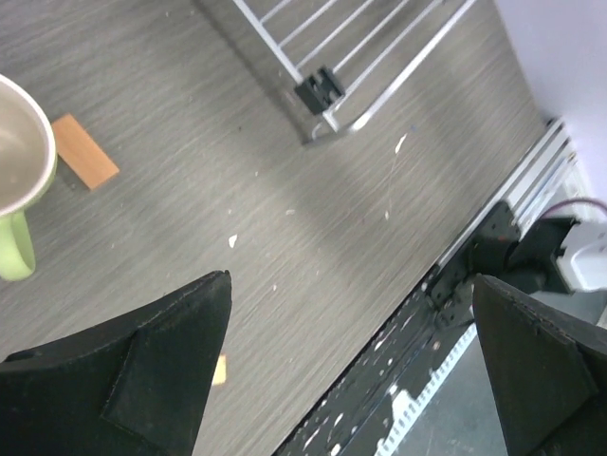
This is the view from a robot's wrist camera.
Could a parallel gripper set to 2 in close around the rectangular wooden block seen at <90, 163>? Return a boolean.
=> true
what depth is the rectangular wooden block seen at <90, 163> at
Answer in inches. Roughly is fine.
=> 12
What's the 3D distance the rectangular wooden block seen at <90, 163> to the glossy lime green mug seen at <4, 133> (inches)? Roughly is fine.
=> 2
